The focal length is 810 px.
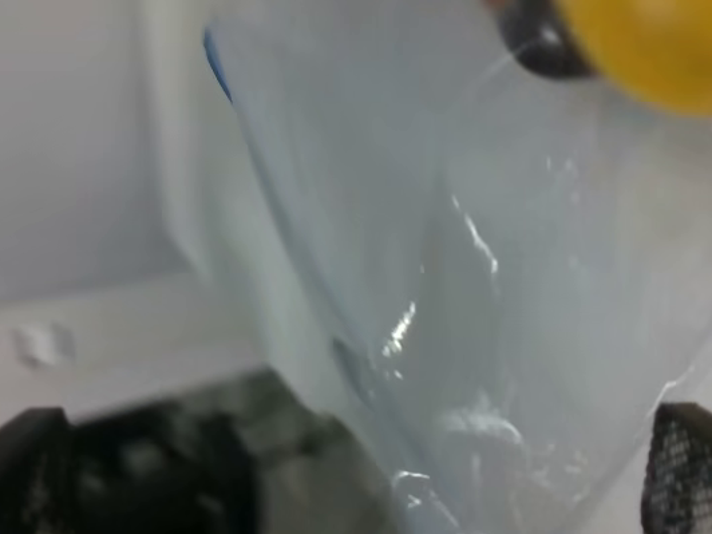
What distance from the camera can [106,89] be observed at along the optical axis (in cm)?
56.6

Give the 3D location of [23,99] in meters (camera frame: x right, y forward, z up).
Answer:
(-0.225, 0.550, 0.113)

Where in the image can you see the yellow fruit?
[669,11]

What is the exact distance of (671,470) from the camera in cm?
11.5

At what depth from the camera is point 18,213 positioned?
60.2cm

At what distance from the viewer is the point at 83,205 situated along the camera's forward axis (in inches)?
24.36

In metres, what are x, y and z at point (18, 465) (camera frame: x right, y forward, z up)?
(-0.043, 0.103, -0.025)

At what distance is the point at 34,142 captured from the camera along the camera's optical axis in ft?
1.874

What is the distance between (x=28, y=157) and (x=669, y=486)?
0.548 meters

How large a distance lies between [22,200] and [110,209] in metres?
0.064

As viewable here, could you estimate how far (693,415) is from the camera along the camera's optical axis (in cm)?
11.8

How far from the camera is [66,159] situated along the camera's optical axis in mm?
589

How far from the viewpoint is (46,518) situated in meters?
0.114

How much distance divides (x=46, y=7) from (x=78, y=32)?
0.082 feet
